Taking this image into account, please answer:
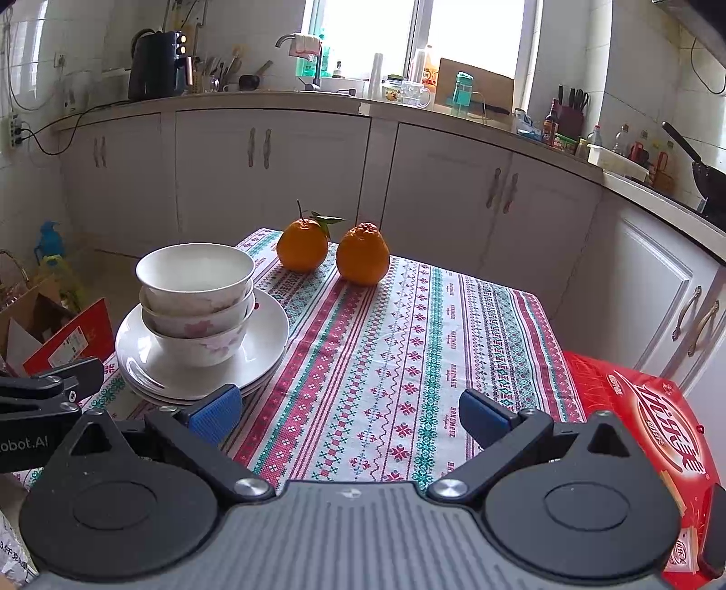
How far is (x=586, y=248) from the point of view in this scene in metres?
1.023

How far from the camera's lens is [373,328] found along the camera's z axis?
17.34 inches

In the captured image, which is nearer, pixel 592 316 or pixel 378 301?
pixel 378 301

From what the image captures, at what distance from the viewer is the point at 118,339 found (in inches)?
11.00

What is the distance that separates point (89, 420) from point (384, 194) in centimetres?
113.5

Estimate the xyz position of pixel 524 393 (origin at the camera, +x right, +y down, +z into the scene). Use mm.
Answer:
(213, 101, 371)

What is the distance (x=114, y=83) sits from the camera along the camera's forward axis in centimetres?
98.7

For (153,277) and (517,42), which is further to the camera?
(517,42)

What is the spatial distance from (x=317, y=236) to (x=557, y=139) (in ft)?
4.276

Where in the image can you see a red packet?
[654, 436]

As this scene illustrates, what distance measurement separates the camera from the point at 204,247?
1.068ft

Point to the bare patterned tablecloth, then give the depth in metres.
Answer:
(409, 354), 0.407 metres

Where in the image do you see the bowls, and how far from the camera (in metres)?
(198, 300), 0.244 metres

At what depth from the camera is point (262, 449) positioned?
270mm

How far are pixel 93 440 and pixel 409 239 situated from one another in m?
1.183

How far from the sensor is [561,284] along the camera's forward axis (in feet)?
3.754

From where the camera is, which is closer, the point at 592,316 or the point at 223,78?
the point at 592,316

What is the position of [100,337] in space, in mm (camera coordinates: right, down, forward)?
(-692, 70, 739)

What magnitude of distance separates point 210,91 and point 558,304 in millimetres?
1726

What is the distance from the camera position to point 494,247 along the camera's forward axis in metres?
1.131
